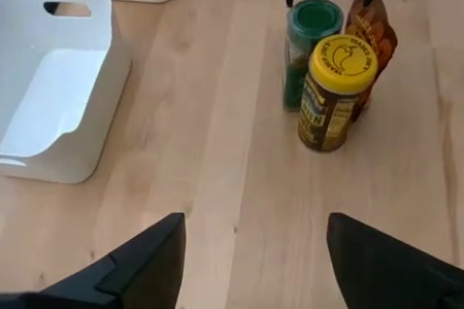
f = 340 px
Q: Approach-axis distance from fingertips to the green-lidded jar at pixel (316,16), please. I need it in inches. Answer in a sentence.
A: Ignoring sideways offset, the green-lidded jar at pixel (316,16) is ahead of the fingertips along the tool axis by 7.9 in.
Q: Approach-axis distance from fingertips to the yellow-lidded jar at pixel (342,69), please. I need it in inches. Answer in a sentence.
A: Ignoring sideways offset, the yellow-lidded jar at pixel (342,69) is ahead of the fingertips along the tool axis by 6.2 in.
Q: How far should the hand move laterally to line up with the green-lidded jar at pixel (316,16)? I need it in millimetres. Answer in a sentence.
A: The lateral offset of the green-lidded jar at pixel (316,16) from the gripper fingertips is 63 mm to the right.
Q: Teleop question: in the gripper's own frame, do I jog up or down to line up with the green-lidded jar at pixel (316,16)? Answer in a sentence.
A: To aim directly at the green-lidded jar at pixel (316,16), the end effector must shift, in its own frame, up.
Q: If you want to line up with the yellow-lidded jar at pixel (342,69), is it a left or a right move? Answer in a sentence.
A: To reach the yellow-lidded jar at pixel (342,69), the hand has to go right.
